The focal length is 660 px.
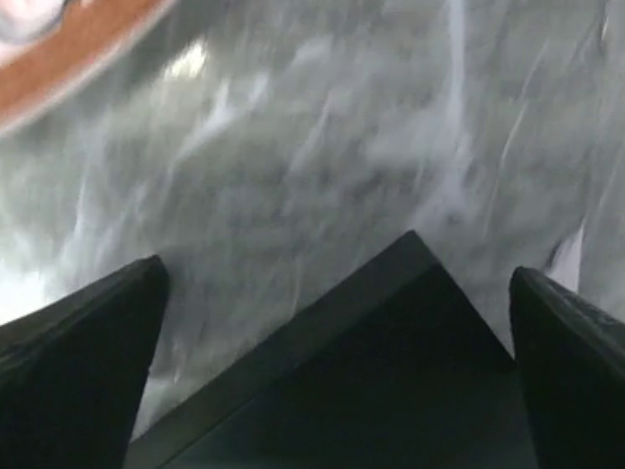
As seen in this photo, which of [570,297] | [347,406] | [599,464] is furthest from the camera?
[347,406]

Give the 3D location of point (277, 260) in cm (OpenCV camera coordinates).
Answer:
(-0.8, 0.6, 15.7)

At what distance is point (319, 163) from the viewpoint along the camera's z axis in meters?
0.15

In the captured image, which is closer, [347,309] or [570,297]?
[570,297]

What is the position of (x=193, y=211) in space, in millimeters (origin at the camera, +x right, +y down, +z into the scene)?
(-27, -5, 153)

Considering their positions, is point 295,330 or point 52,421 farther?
point 295,330

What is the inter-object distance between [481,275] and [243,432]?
67 mm

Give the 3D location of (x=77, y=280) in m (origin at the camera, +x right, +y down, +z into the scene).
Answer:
(-0.054, 0.010, 0.156)

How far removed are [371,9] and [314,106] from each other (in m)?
0.03

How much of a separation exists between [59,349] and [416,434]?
7.8 cm

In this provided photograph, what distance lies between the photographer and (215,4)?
0.14 m

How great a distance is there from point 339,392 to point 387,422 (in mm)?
13

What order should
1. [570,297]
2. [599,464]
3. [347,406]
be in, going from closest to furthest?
1. [599,464]
2. [570,297]
3. [347,406]

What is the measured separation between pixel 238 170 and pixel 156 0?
49mm

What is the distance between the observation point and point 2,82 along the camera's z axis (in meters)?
0.12

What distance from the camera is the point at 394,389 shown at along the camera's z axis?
0.14 metres

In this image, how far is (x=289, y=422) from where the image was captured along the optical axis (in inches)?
5.65

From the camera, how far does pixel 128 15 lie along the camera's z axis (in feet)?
0.36

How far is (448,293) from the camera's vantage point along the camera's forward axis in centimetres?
13.7

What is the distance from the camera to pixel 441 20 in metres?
0.14

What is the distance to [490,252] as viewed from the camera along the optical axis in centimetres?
15.9
